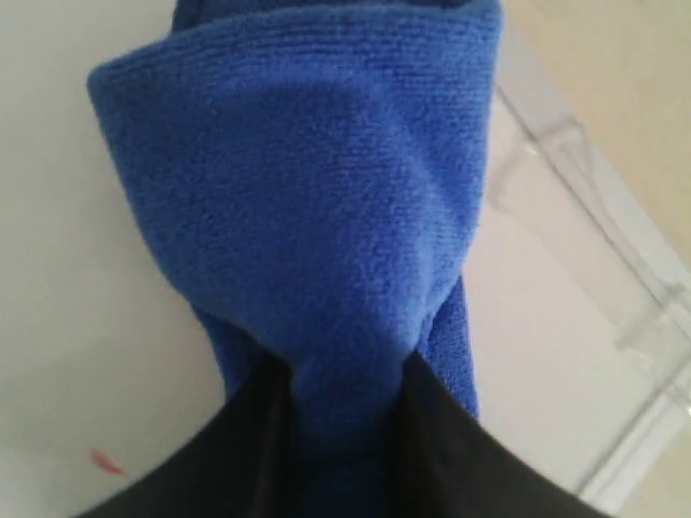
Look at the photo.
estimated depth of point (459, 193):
3.9 inches
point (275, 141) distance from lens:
3.4 inches
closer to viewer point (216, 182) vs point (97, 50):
Point (216, 182)
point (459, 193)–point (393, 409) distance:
1.6 inches
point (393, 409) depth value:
3.4 inches
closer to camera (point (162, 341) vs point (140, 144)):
Point (140, 144)
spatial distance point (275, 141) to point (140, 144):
0.9 inches
